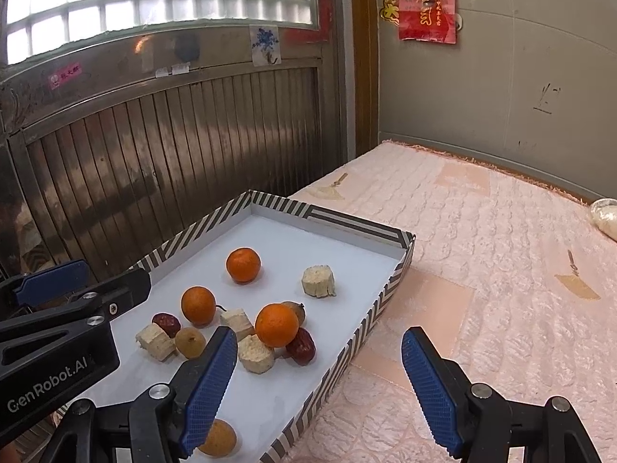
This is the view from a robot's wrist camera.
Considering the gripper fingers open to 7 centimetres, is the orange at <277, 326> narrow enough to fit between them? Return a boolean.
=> True
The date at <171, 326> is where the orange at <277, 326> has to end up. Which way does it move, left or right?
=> Left
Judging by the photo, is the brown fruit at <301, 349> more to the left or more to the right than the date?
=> Right
